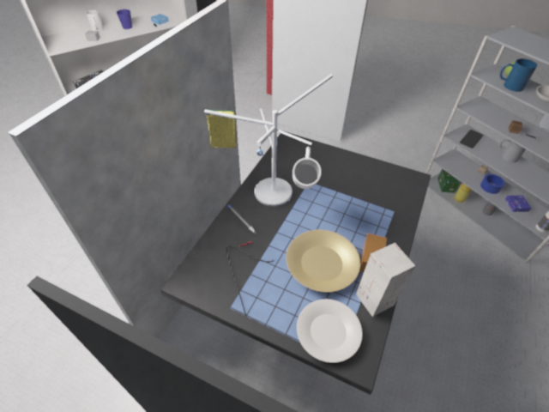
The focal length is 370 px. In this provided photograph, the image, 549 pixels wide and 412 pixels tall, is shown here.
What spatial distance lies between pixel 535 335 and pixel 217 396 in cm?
160.2

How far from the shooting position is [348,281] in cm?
95.9

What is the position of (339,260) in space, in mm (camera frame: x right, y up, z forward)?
(180, -151, 1024)

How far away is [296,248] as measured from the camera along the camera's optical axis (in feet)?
3.40

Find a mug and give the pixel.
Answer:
[306, 172]

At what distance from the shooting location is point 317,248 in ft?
3.45

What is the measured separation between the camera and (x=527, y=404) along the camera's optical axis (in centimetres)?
138.2

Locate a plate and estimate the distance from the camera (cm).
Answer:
(322, 260), 102.4 cm

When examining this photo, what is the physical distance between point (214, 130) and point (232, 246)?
332mm

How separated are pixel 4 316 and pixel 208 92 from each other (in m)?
1.31

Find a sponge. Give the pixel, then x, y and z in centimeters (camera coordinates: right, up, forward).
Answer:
(222,130), at (-14.5, 21.2, 102.9)

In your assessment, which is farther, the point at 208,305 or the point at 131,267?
the point at 131,267

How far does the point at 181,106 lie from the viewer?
1136 mm

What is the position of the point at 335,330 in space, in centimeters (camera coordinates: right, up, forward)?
(14.8, -30.1, 88.9)

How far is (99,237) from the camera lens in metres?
0.99

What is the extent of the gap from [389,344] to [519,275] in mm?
774

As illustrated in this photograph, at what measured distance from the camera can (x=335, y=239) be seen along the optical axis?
3.469ft

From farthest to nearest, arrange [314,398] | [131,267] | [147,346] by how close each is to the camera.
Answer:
1. [314,398]
2. [131,267]
3. [147,346]

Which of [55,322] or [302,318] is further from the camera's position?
[55,322]

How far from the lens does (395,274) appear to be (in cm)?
78.9
